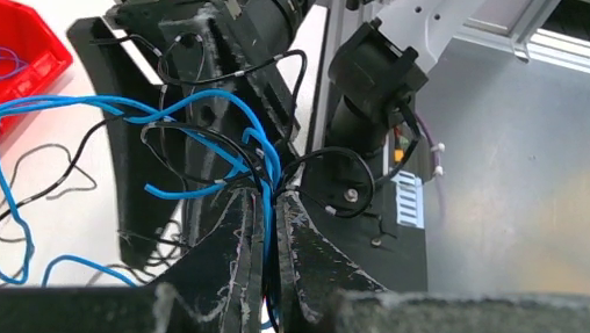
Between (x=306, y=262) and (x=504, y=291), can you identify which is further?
(x=504, y=291)

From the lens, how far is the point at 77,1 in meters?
0.63

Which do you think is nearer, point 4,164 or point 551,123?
point 4,164

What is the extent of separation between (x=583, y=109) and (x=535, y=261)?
0.963ft

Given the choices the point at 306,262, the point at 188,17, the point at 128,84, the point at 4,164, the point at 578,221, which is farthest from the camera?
the point at 578,221

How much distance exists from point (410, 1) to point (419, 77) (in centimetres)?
6.8

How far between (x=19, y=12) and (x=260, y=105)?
1.291 feet

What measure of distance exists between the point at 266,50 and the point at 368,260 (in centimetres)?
31.2

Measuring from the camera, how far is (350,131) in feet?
1.77

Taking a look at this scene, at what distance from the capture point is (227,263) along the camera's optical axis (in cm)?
8.9

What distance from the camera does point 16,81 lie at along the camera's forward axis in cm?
47.7

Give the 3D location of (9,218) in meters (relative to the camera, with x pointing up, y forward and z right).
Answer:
(-0.047, 0.443, -0.256)

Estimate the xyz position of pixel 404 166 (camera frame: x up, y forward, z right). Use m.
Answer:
(0.001, 0.585, 0.125)

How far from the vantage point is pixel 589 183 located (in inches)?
24.94

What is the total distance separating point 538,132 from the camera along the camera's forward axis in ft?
2.20

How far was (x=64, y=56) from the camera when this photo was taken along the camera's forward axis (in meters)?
0.52

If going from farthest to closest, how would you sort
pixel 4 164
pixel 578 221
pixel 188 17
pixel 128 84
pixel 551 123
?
pixel 551 123 > pixel 578 221 > pixel 4 164 > pixel 128 84 > pixel 188 17

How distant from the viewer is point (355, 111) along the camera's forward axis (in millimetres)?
520

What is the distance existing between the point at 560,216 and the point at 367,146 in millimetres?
245

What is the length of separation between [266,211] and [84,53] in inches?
6.43

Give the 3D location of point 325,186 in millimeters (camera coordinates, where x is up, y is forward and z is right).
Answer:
(-20, 536, 32)

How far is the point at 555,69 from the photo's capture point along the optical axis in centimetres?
76.8

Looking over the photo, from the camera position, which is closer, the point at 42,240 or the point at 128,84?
the point at 128,84
